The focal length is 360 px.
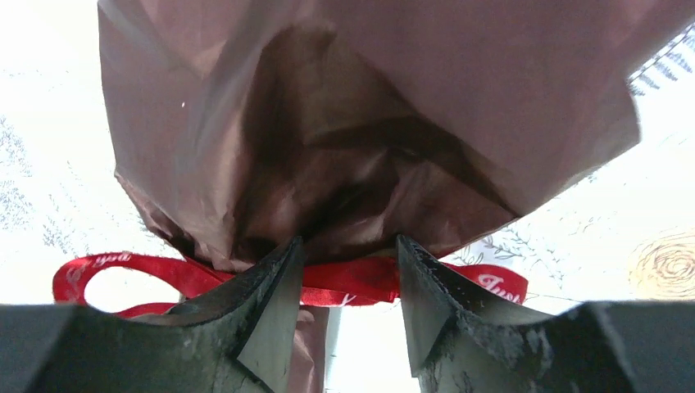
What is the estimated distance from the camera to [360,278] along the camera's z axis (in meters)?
0.143

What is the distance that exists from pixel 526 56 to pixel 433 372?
95mm

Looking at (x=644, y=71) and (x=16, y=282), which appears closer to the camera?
(x=644, y=71)

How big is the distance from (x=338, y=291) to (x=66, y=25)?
21.6cm

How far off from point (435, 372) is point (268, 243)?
0.085 meters

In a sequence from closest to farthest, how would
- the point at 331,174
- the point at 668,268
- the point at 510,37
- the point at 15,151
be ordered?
the point at 510,37
the point at 331,174
the point at 668,268
the point at 15,151

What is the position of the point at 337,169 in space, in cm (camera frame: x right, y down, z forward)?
(-0.5, -1.1, 12.9)

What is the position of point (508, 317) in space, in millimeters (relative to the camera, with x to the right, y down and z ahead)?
(30, 22, 66)

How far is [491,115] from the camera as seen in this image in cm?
11.1

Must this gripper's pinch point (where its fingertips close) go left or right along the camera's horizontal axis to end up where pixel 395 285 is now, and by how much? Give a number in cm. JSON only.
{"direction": "right", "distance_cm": 1.9}

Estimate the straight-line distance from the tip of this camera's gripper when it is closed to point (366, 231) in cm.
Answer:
1.6

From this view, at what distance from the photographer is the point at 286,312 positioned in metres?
0.110

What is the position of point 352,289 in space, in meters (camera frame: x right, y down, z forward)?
(0.001, 0.035, 0.141)

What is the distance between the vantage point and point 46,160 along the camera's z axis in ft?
0.794

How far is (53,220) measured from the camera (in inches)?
10.32

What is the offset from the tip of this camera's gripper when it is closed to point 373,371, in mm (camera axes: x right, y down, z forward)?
(15, 89, 73)

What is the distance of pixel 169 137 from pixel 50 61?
155mm

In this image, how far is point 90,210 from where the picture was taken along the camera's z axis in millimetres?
247

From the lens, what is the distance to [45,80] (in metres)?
0.218

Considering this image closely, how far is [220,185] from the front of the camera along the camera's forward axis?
12.2 cm

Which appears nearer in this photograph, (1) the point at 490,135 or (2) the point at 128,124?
(1) the point at 490,135

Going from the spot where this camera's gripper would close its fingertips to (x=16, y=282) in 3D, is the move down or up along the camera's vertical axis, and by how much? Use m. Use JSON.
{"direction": "down", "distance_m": 0.053}

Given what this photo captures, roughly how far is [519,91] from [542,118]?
0.012m

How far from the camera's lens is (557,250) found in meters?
0.165

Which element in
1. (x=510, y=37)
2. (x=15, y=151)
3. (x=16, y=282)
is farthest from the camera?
(x=16, y=282)

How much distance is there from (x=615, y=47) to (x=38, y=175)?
1.115ft
